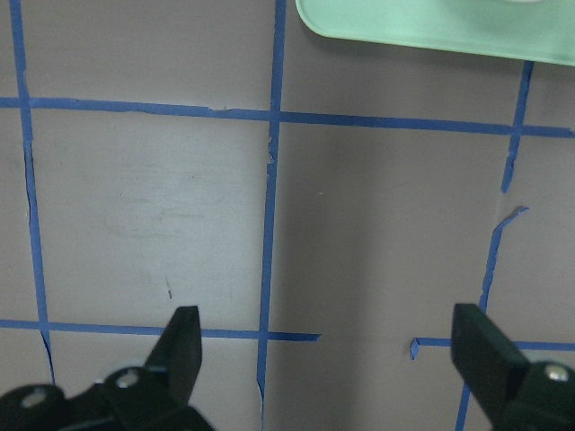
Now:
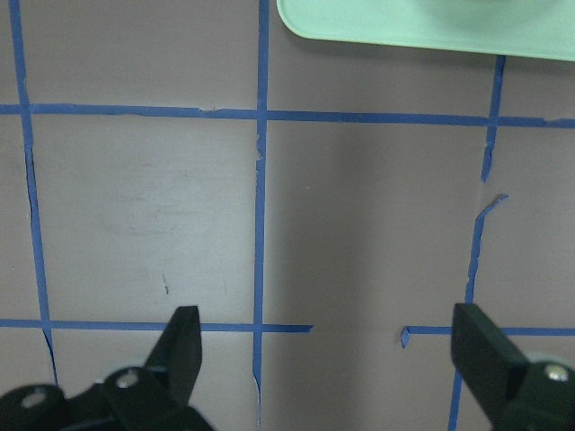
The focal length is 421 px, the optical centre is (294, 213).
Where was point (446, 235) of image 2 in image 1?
[462, 247]
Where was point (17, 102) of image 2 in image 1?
[16, 95]
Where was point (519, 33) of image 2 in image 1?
[550, 38]
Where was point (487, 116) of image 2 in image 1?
[511, 124]
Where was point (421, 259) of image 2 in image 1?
[435, 270]
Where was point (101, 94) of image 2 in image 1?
[106, 89]
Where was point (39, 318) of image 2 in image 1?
[37, 319]
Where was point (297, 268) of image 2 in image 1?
[306, 275]
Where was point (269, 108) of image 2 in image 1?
[282, 109]
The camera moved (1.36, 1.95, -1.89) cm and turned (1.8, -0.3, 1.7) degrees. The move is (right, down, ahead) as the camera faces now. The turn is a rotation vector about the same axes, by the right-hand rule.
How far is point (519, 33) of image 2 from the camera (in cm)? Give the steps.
In image 1: (550, 38)
Lens distortion: small
Corrected for the turn = (550, 38) rotated by (-1.8, 0.3, -1.7) degrees = (545, 45)
Shift in x = 545 - 519 = 26 px
Pixels from centre = 545 - 294 = 251 px
Depth = (focal length × move right - pixels from centre × move ahead) / shift = (421 × 1.36 - 251 × (-1.89)) / 26 = (572.56 - (-474.39)) / 26 = 1046.95 / 26 = 40.3 cm
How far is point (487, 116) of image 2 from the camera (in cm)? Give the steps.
In image 1: (511, 124)
Lens distortion: small
Corrected for the turn = (511, 124) rotated by (-1.8, 0.3, -1.7) degrees = (510, 131)
Shift in x = 510 - 487 = 23 px
Pixels from centre = 510 - 294 = 216 px
Depth = (focal length × move right - pixels from centre × move ahead) / shift = (421 × 1.36 - 216 × (-1.89)) / 23 = (572.56 - (-408.24)) / 23 = 980.8 / 23 = 42.6 cm
